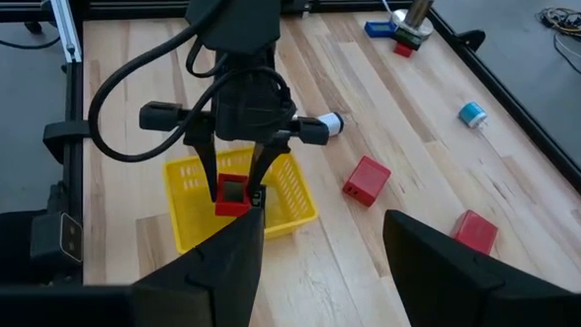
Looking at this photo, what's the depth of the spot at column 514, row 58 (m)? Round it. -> 2.52
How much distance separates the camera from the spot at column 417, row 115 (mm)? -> 567
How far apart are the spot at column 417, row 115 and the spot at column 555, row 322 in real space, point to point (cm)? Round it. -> 57
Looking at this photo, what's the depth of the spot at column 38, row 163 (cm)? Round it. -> 137
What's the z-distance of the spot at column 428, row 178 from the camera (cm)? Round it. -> 49
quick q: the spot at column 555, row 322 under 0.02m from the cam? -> no
